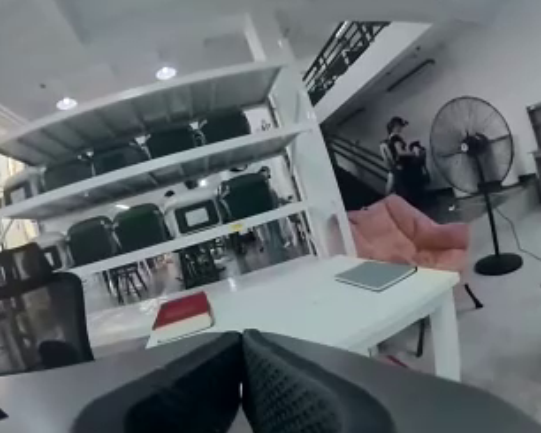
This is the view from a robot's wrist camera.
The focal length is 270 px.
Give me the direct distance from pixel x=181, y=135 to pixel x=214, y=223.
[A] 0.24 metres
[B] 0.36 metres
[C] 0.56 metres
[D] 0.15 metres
[C] 0.56 metres
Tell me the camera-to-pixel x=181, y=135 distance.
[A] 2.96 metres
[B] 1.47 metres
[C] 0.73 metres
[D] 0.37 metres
[B] 1.47 metres
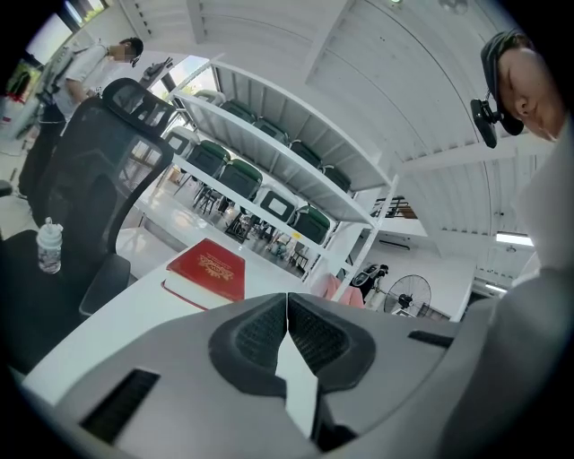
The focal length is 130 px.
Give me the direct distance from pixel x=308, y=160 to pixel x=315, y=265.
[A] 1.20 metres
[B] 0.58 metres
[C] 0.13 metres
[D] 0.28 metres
[A] 1.20 metres
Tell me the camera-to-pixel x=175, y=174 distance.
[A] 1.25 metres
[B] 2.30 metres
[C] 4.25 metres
[C] 4.25 metres
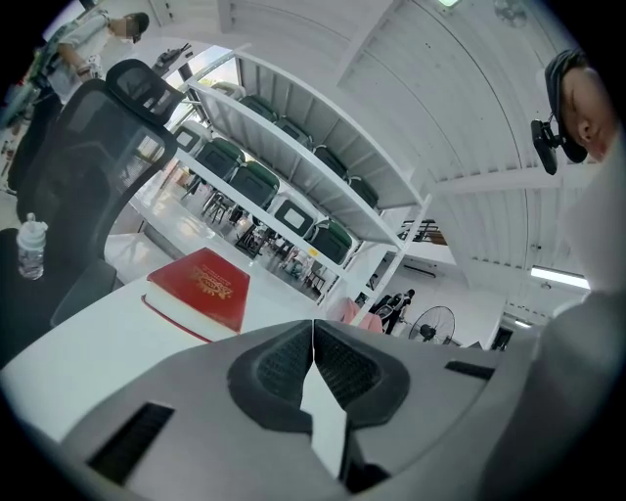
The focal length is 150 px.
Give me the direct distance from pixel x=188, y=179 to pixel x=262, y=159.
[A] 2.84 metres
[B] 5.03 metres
[B] 5.03 metres
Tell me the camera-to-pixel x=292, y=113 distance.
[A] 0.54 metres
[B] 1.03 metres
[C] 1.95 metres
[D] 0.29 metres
[B] 1.03 metres
